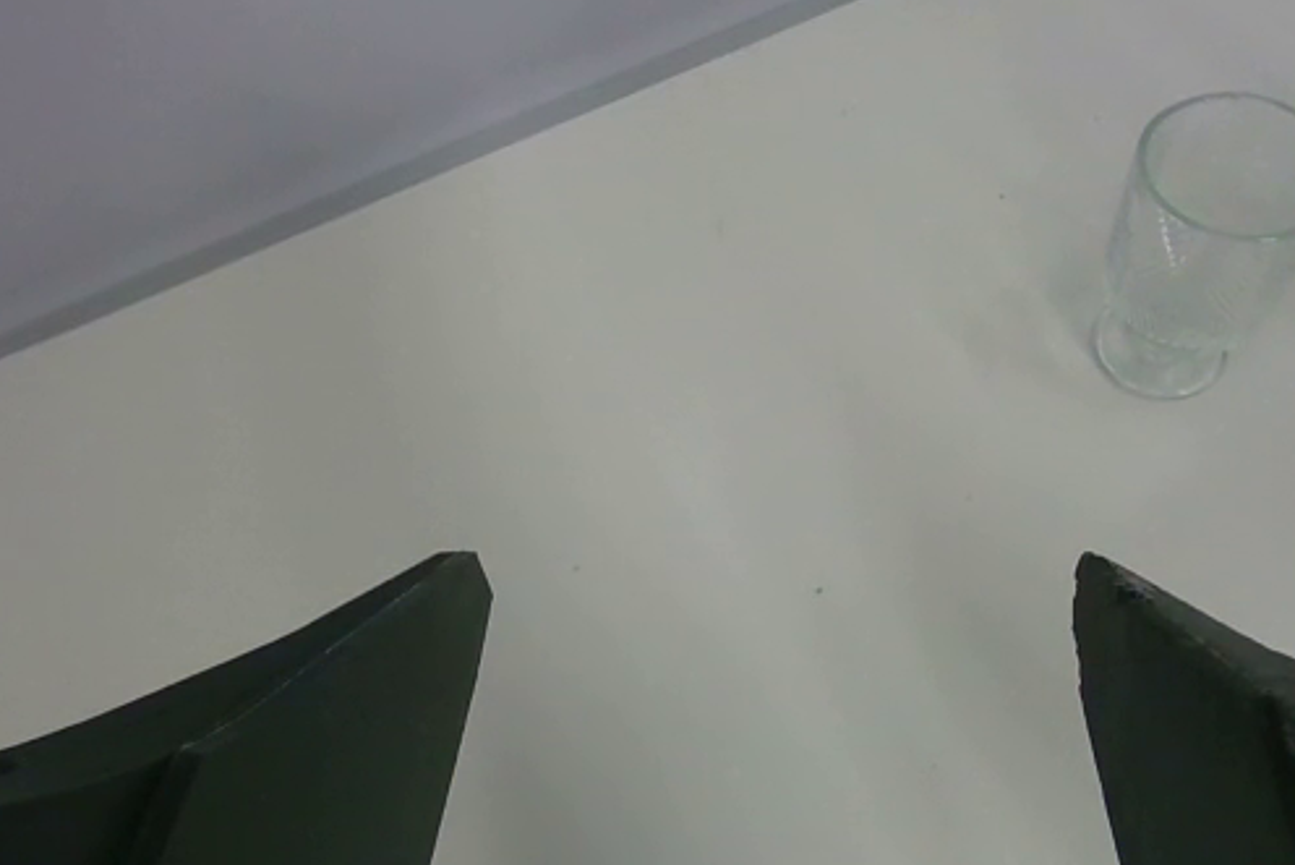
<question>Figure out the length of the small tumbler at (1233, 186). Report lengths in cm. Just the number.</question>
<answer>12.5</answer>
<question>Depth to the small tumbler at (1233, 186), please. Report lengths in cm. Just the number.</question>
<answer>38.3</answer>
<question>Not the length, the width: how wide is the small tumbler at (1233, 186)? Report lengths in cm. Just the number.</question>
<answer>6.5</answer>
